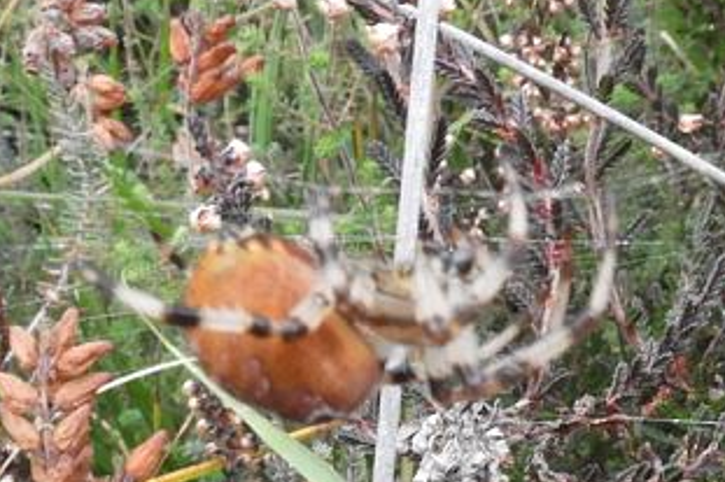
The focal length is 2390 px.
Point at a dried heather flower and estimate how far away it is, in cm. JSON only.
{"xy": [458, 452], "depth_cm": 19.5}
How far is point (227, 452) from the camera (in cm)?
23.7
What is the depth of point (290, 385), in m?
0.149
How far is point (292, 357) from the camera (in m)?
0.148
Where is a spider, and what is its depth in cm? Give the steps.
Pixel: (353, 324)
Edge pixels: (115, 292), (590, 324)
Size in the image = √((590 − 115)² + (324 − 292)²) = 476 px
Real size ≈ 3.0 cm
Distance = focal length × real size / size in the image = 2390 × 3.0 / 476 = 15.1 cm
